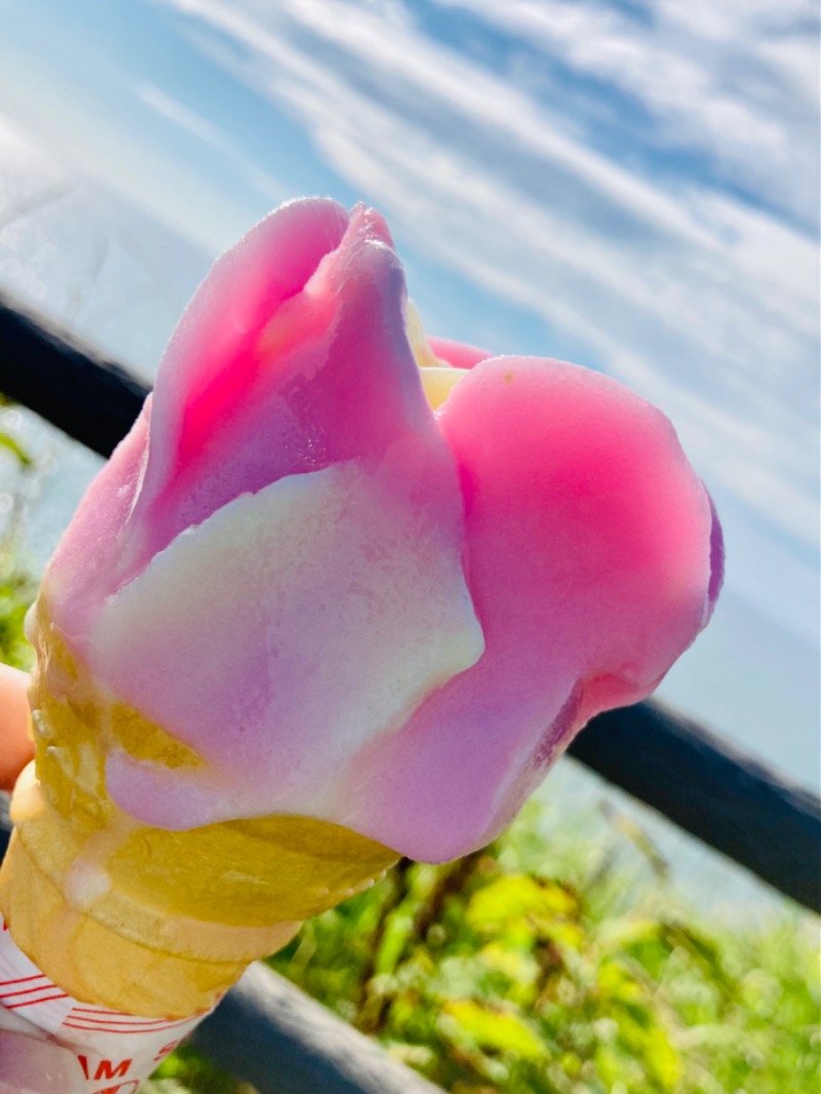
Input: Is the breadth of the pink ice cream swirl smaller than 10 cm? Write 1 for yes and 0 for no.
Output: 1
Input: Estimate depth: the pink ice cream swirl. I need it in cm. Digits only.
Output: 19
